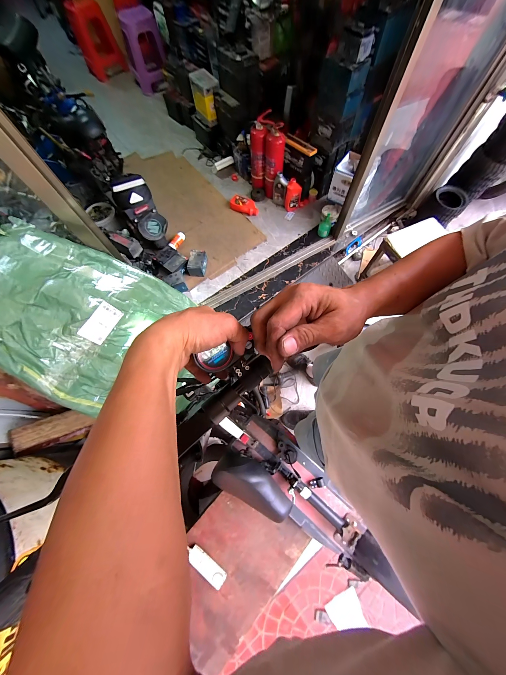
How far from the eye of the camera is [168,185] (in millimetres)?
1863

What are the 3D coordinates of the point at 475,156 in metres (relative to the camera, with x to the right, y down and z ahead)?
(1.443, -1.174, 1.478)

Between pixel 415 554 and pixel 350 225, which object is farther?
pixel 350 225

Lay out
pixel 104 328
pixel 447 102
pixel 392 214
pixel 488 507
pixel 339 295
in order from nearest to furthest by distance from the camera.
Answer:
1. pixel 488 507
2. pixel 339 295
3. pixel 104 328
4. pixel 447 102
5. pixel 392 214

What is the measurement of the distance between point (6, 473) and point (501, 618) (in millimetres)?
959

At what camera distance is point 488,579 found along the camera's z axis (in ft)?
0.37

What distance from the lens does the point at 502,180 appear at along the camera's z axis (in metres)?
1.68

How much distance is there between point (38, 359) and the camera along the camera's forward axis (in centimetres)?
66.0

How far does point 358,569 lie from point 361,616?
58.7 centimetres

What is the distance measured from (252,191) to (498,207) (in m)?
1.95

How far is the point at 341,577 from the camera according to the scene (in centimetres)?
107.9

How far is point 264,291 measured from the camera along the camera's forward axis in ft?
4.97

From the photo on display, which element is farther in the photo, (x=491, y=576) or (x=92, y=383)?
(x=92, y=383)

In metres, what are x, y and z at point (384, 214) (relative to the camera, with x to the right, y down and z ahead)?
(0.992, -0.929, 1.721)

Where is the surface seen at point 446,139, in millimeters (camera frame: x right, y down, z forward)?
(1186, -1216, 1396)

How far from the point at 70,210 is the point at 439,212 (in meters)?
2.12

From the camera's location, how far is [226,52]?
1.52m

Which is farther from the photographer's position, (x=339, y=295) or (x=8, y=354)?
(x=8, y=354)

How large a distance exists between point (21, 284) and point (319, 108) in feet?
5.59

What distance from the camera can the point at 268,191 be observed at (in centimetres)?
175.0

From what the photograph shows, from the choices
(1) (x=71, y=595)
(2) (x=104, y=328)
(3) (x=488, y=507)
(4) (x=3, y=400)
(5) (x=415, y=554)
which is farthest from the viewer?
(4) (x=3, y=400)

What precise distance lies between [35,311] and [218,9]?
244.1cm

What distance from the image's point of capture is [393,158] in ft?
4.83
